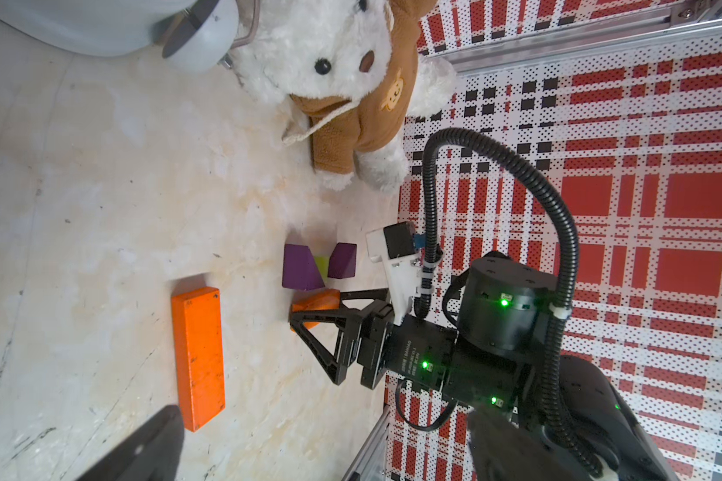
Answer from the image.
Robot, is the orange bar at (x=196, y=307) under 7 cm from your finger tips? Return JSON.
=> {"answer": false}
